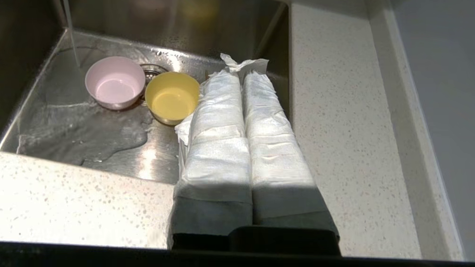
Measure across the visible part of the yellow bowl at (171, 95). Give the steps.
Actual span ≈ 11.5 cm
Edges: (153, 114), (191, 77)
Apparent span = √((191 - 153)² + (114 - 77)²) = 53 px
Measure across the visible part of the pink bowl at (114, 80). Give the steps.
Actual span ≈ 12.0 cm
Edges: (91, 66), (138, 96)
Apparent span = √((138 - 91)² + (96 - 66)²) = 56 px
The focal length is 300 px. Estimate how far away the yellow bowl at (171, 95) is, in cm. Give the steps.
Depth = focal length · actual span / apparent span = 300 · 11.5 / 53 = 65.1 cm
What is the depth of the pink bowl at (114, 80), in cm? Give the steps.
Depth = focal length · actual span / apparent span = 300 · 12.0 / 56 = 64.3 cm
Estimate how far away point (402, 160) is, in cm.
41.9
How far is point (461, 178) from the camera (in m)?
0.362
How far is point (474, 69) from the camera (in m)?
0.377
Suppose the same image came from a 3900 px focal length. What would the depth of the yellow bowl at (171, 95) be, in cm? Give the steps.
Depth = focal length · actual span / apparent span = 3900 · 11.5 / 53 = 846.2 cm
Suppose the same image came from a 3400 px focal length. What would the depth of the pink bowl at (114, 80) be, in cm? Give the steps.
Depth = focal length · actual span / apparent span = 3400 · 12.0 / 56 = 728.6 cm
